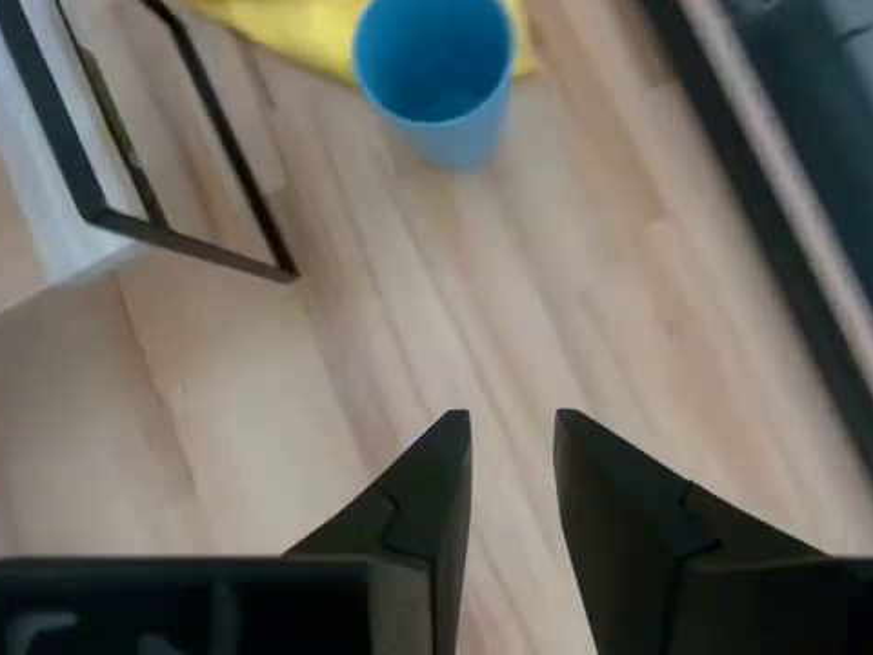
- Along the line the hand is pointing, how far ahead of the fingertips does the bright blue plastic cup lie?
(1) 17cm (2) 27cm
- (2)
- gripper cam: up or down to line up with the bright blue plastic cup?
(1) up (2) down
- (1)
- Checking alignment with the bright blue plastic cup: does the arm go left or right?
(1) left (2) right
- (1)
